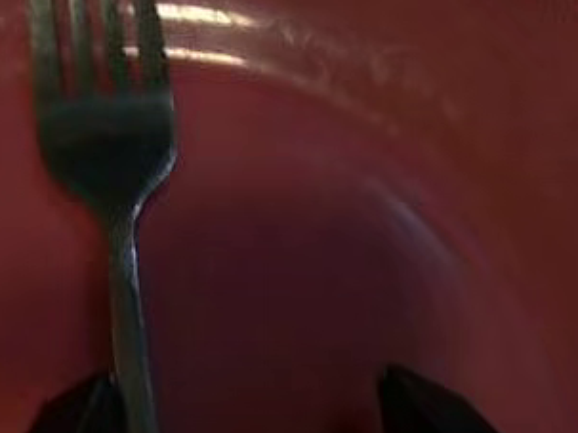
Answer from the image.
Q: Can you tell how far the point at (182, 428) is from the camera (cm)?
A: 11 cm
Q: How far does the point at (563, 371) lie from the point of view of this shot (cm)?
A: 12 cm
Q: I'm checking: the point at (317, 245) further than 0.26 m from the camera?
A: no
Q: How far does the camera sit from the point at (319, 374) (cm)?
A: 11 cm
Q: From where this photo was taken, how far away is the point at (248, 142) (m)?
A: 0.13 m
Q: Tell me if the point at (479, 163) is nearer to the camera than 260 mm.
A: yes
